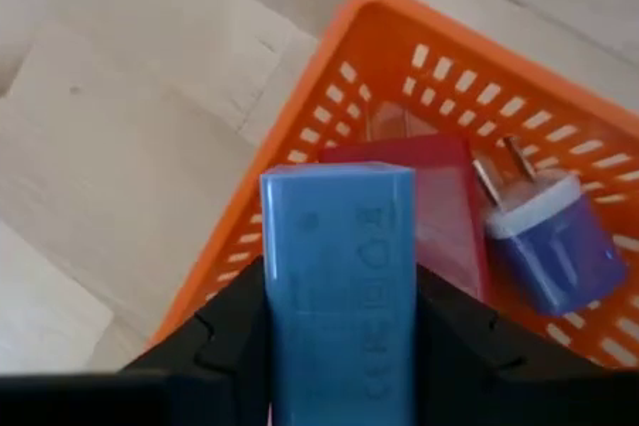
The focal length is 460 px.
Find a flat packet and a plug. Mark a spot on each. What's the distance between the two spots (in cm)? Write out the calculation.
Flat packet: pixel (445, 210), depth: about 11.2 cm
Plug: pixel (546, 231), depth: about 12.5 cm
Gap across the image: about 3.3 cm
Depth gap = 12.5 - 11.2 = 1.3 cm
Straight-line distance = sqrt(gap across the image^2 + depth gap^2) = sqrt(3.3^2 + 1.3^2) = 3.5 cm
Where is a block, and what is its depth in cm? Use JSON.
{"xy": [342, 300], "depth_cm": 7.7}
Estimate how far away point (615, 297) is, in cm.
13.0
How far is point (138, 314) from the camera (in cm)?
19.2
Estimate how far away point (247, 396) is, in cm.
6.7
